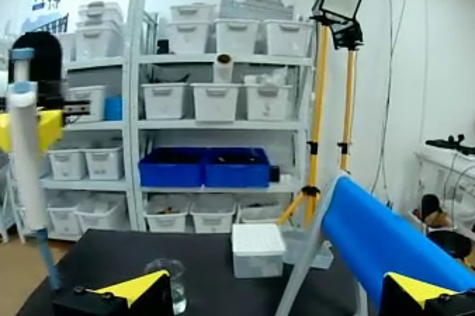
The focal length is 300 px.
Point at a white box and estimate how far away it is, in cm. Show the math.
Position in the image: (259, 245)
Opposite edges: (232, 251), (284, 251)
Size in pixels = 284 − 232 = 52 px
Actual size ≈ 10.3 cm
Depth = focal length × actual size ÷ size in pixels = 300 × 10.3 ÷ 52 = 59.4 cm
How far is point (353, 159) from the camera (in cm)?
255.5
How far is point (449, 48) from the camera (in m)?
2.46
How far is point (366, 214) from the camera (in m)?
0.27
